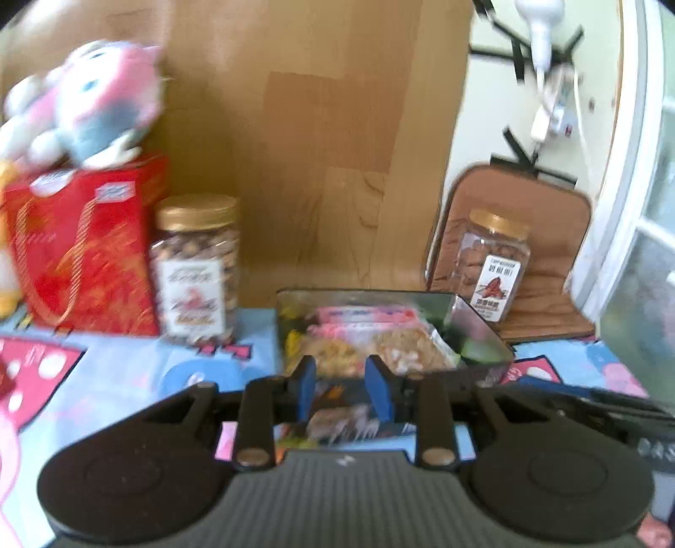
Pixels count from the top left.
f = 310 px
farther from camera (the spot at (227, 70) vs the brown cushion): the brown cushion
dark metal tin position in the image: (484, 337)
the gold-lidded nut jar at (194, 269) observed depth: 10.9 inches
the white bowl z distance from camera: not in view
